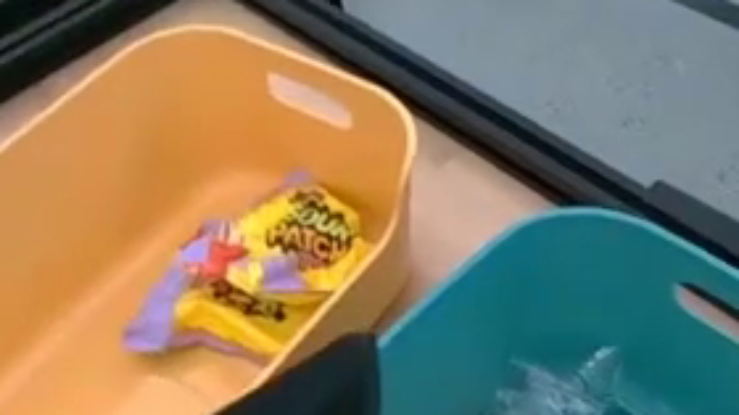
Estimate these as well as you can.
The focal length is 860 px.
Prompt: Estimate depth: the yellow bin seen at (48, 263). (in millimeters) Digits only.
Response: 367

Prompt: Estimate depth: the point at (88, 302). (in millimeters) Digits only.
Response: 381

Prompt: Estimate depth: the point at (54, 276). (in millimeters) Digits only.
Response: 371

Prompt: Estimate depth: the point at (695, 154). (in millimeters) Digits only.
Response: 1498

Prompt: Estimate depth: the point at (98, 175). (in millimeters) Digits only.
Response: 373

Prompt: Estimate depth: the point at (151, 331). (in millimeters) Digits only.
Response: 351

